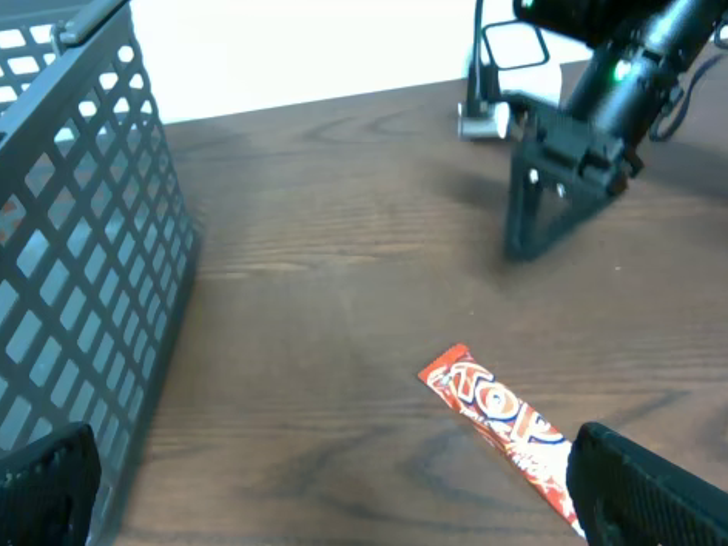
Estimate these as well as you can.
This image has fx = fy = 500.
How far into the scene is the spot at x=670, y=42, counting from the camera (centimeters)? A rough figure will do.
32 cm
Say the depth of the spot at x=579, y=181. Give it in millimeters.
337 mm
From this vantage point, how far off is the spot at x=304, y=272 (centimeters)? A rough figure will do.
51 cm
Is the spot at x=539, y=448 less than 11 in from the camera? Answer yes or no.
No
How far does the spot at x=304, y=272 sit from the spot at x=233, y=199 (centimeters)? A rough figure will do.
16 cm
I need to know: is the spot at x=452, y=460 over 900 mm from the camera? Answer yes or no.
No
